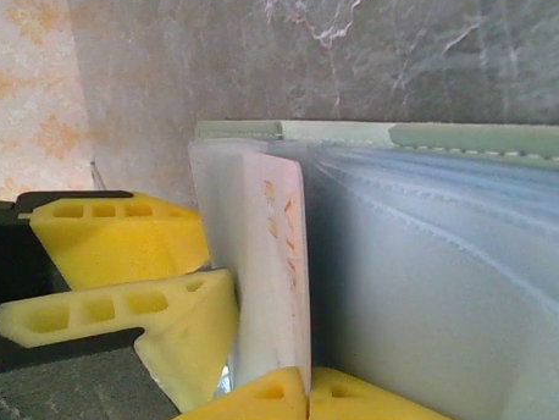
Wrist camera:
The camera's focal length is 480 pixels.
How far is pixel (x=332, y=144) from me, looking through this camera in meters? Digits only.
0.096

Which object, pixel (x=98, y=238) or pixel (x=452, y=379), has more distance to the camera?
pixel (x=98, y=238)

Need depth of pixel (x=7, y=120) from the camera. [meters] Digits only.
0.581

